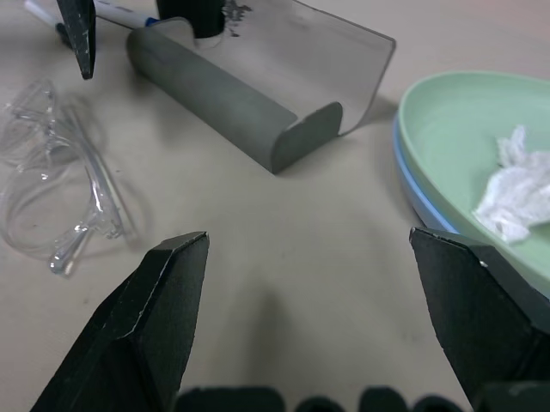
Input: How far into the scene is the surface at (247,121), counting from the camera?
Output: Approx. 17.5 cm.
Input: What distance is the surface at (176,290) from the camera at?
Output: Approx. 7.5 cm.
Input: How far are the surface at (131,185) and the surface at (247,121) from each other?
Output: Approx. 6.7 cm.
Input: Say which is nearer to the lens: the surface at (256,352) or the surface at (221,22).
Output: The surface at (256,352).
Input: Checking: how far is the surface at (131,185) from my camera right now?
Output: Approx. 16.7 cm.
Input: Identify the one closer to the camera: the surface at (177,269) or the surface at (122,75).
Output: The surface at (177,269).
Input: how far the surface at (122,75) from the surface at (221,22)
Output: Approx. 9.4 cm.
